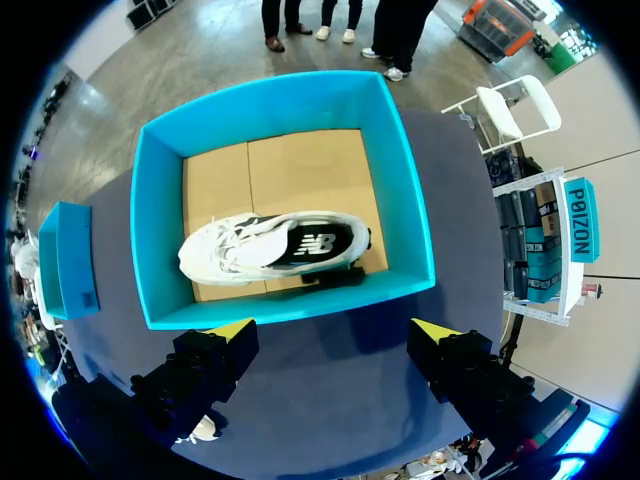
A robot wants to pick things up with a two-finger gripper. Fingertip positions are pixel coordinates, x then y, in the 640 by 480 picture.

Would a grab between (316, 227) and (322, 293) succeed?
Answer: No

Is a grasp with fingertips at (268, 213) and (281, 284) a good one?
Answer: Yes

